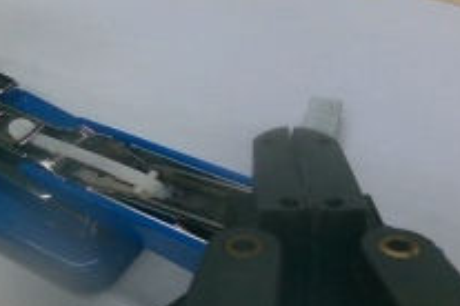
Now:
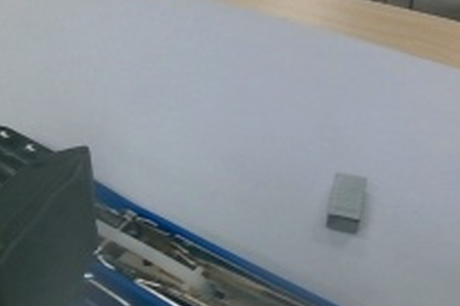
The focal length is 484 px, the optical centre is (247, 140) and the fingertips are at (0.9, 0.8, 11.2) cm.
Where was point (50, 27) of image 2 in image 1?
out of view
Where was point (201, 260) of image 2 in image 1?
[159, 166]
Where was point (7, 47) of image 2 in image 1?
out of view
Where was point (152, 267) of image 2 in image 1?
[106, 177]
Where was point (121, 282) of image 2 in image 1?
[76, 194]
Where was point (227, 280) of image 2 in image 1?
[186, 182]
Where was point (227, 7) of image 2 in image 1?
out of view
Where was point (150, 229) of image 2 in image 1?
[107, 143]
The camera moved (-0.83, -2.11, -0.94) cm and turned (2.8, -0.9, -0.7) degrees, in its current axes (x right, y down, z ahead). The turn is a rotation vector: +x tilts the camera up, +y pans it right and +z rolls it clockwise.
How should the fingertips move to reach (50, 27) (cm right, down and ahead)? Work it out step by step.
Same point in image 1: out of view, so can't triangulate
Depth by eye ≈ 32.1 cm
Right of the camera ≈ -13.2 cm
Down from the camera ≈ -7.6 cm
Offset = (right, down, depth) - fingertips = (-13.2, -7.6, 32.1) - (0.9, 0.8, 11.2) = (-14.1, -8.4, 20.9) cm
If I closed now, would that point be between the fingertips? no
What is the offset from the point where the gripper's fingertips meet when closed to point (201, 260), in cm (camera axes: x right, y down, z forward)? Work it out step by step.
Same point in image 1: (159, 166)
Lens distortion: small
With the camera's turn undone = (159, 166) rotated by (-2.8, 0.9, 0.7) degrees = (166, 189)
Shift in y = 189 - 260 = -71 px
Pixels from centre = 189 - 140 = 49 px
Depth = (focal length * move down - pixels from centre * move ahead) / shift = (484 * (-2.11) - 49 * (-0.94)) / (-71) = (-1021.24 - (-46.06)) / (-71) = -975.18 / (-71) = 13.7 cm
Right of the camera = (x - centre x) * depth / focal length = (201 - 247) * 13.7 / 484 = -1.3 cm
Down from the camera = (y - centre y) * depth / focal length = (260 - 140) * 13.7 / 484 = 3.4 cm
Offset = (right, down, depth) - fingertips = (-1.3, 3.4, 13.7) - (0.9, 0.8, 11.2) = (-2.2, 2.6, 2.5) cm
If I closed now, would that point be between the fingertips? no
